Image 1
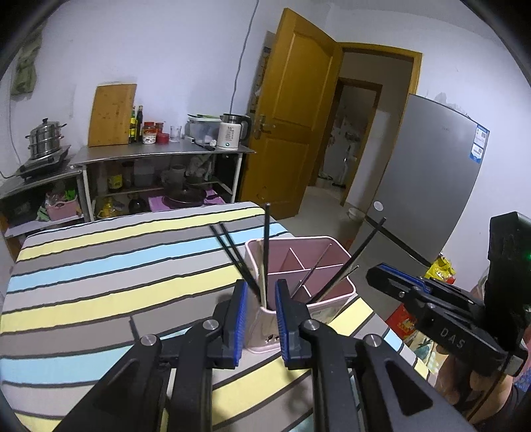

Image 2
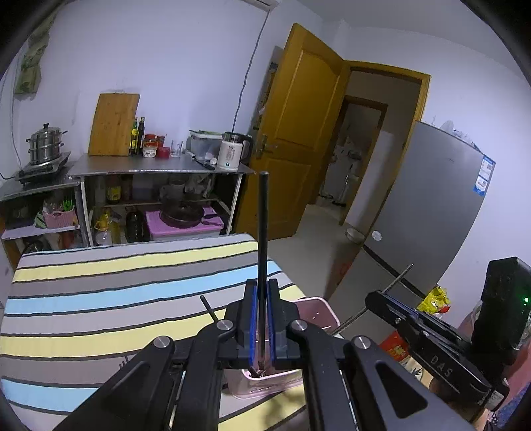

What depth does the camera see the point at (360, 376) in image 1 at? 0.054 m
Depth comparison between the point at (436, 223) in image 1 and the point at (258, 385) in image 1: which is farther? The point at (436, 223) in image 1
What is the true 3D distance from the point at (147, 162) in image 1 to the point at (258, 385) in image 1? 1.459 m
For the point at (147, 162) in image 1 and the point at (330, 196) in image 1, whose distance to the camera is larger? The point at (330, 196) in image 1
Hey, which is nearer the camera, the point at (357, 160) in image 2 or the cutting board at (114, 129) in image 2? The cutting board at (114, 129) in image 2
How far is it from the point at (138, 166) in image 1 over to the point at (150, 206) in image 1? 0.306 m
